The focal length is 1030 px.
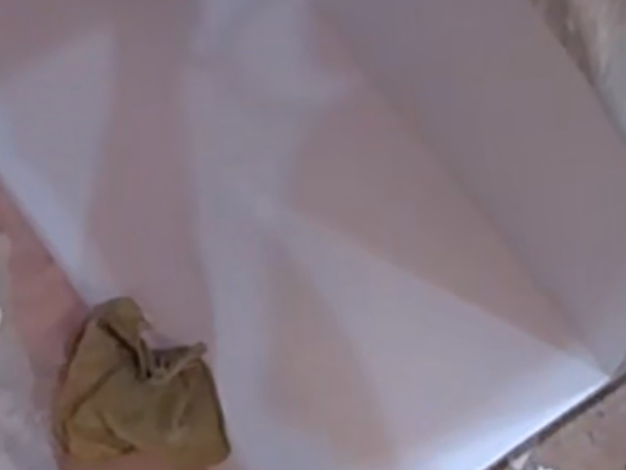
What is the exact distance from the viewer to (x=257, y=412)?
71.6cm

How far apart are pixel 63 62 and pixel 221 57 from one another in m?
0.158

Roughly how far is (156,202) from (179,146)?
50 millimetres

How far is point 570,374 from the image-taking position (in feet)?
2.270

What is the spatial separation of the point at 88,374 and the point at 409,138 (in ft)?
0.958

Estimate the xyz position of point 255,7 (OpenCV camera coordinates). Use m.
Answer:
(-0.046, -0.185, 0.842)

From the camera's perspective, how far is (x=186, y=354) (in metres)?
0.688

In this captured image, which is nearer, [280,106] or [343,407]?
[343,407]

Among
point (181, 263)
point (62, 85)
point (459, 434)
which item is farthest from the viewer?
point (62, 85)

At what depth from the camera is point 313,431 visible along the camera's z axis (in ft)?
2.317

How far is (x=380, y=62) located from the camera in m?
0.805

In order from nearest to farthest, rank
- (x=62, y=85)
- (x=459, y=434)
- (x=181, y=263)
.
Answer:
1. (x=459, y=434)
2. (x=181, y=263)
3. (x=62, y=85)

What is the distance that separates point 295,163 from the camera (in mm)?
793

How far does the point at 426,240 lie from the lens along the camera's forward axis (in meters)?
0.753

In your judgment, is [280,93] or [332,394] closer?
[332,394]

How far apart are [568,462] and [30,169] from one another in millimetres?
498

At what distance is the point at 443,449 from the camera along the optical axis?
68.5cm

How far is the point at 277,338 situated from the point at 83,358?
0.437 feet

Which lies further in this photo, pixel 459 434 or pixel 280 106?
pixel 280 106

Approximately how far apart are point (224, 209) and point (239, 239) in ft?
0.090

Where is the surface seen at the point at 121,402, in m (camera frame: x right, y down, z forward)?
(-0.125, 0.110, 0.689)

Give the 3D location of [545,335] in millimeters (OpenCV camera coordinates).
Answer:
(160, 69, 705)

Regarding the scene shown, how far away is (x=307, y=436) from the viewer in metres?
0.706
